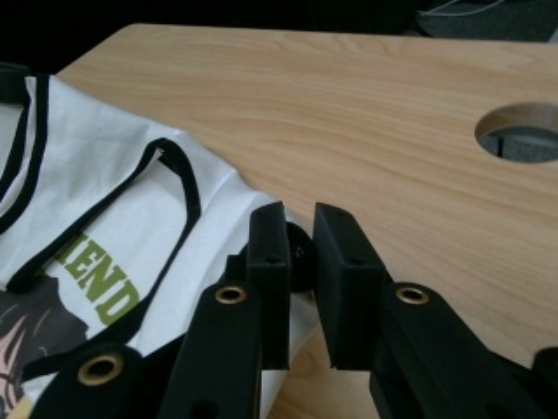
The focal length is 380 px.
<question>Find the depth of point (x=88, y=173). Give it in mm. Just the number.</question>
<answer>251</answer>
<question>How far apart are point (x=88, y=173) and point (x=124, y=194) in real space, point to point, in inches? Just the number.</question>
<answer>1.2</answer>
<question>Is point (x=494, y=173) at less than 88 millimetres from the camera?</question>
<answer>No</answer>
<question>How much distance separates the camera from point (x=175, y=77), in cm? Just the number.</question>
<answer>38.4</answer>
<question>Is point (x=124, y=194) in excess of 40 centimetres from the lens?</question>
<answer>No</answer>
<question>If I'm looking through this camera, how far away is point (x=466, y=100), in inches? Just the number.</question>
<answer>9.3</answer>
